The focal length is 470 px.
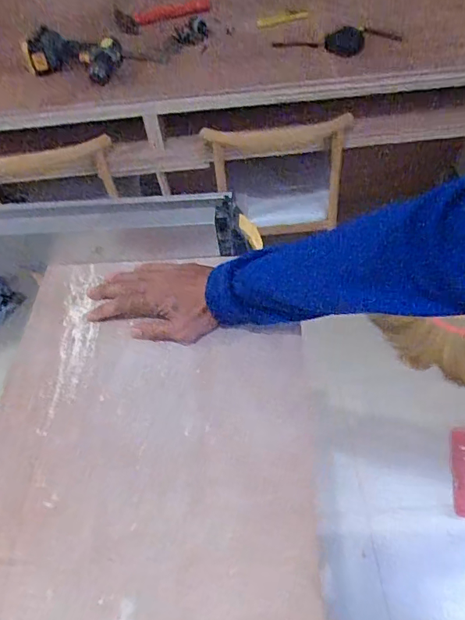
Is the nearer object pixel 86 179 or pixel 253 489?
pixel 253 489

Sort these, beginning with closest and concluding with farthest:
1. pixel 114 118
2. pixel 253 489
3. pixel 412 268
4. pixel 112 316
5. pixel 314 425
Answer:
pixel 412 268 < pixel 253 489 < pixel 112 316 < pixel 114 118 < pixel 314 425

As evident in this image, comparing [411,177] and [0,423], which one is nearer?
[0,423]

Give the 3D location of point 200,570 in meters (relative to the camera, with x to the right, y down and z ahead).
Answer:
(-0.028, 0.229, 0.415)

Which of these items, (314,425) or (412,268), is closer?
(412,268)

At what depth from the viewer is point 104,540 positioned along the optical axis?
43.7 cm

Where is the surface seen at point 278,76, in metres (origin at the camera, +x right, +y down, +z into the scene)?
(0.127, -0.642, 1.318)

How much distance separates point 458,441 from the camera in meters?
1.36

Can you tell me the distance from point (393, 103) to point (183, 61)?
564 millimetres

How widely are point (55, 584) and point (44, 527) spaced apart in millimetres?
53

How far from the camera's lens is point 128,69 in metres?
1.15

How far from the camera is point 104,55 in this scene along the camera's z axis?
110.5 centimetres

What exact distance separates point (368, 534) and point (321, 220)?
89.0 cm

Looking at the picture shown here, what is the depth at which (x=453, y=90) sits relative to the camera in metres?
1.19

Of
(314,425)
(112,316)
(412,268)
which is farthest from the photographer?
(314,425)

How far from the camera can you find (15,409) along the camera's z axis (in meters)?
0.53

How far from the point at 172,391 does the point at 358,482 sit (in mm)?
944

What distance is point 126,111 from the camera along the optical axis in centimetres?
109.8

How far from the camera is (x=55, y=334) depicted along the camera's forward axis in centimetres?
59.2

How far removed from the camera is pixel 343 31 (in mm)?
1090

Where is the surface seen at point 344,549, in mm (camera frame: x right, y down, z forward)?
(288, 616, 1199)

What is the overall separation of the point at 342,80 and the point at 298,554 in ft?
3.46

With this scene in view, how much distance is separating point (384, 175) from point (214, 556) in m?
1.27
